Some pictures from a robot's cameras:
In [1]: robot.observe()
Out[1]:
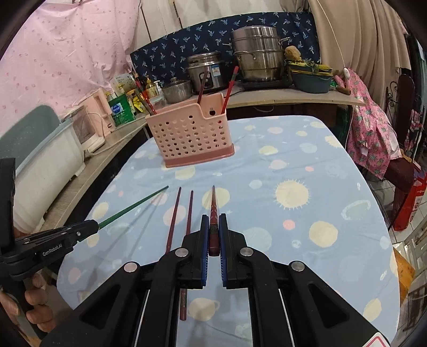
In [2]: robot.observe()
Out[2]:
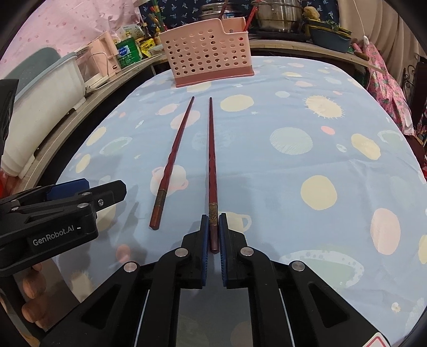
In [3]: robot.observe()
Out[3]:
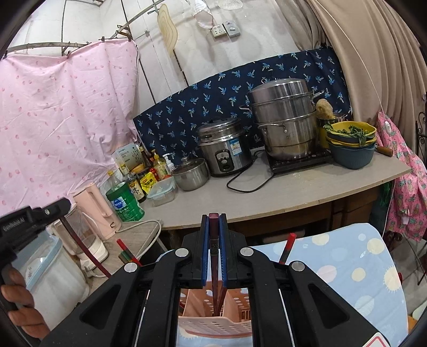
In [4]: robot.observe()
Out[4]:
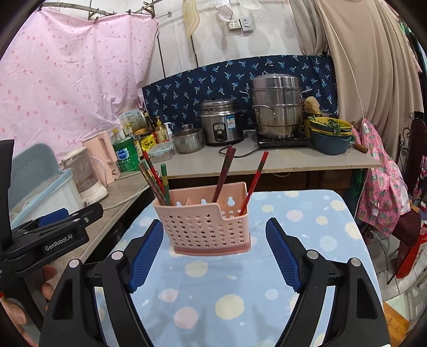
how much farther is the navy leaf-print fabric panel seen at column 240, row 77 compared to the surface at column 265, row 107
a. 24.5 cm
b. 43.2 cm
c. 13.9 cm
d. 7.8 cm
a

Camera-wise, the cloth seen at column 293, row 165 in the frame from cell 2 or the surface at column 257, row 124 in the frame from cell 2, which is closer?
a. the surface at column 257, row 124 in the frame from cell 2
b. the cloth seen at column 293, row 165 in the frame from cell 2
b

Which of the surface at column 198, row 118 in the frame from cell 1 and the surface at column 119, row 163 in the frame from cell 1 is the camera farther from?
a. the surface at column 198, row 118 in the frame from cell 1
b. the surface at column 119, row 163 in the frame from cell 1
b

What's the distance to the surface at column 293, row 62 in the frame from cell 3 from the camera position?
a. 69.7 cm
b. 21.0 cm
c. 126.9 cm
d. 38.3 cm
a

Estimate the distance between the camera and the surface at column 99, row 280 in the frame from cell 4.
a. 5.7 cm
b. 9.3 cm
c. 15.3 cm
a

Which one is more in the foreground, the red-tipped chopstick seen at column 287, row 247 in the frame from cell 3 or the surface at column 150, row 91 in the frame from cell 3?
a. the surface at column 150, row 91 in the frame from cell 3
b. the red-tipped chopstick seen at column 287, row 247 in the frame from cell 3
b

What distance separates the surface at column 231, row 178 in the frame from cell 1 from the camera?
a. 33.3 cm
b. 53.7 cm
a

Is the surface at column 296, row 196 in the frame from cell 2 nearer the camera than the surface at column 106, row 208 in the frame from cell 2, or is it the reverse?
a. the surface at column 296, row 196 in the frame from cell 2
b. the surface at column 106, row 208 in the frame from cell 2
a

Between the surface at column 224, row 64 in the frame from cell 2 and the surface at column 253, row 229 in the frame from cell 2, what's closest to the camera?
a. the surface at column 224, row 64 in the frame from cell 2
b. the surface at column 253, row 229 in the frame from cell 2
b

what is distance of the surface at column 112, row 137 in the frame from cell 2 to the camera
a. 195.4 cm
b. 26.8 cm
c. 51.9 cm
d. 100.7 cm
b

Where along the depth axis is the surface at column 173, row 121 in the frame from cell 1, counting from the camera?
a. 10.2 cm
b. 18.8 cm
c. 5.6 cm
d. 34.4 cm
d

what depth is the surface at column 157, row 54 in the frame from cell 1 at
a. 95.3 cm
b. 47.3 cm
a

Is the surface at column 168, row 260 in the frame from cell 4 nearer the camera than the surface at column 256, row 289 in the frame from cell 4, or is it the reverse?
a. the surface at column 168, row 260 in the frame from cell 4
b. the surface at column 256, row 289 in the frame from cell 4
b

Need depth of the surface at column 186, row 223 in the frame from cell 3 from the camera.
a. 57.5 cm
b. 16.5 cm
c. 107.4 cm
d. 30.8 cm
a

